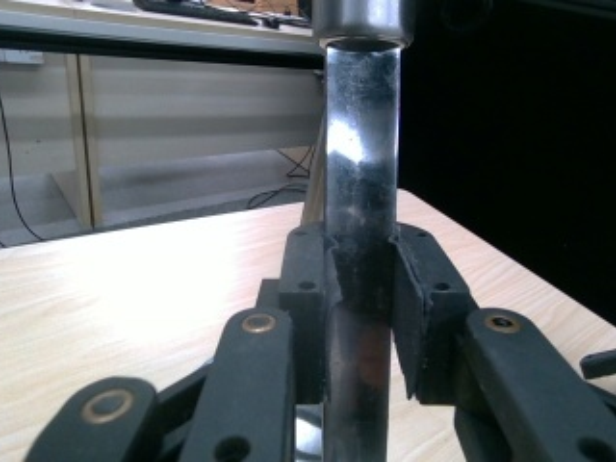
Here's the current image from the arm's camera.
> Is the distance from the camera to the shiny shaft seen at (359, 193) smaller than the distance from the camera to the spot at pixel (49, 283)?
Yes.
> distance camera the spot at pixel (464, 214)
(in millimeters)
Approx. 1425 mm.
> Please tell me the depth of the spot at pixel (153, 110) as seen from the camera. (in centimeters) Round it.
Approx. 152 cm.
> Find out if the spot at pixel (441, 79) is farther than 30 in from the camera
Yes.
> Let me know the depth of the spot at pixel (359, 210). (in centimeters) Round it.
Approx. 10 cm.
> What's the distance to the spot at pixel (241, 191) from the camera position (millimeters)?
Approx. 2111 mm.
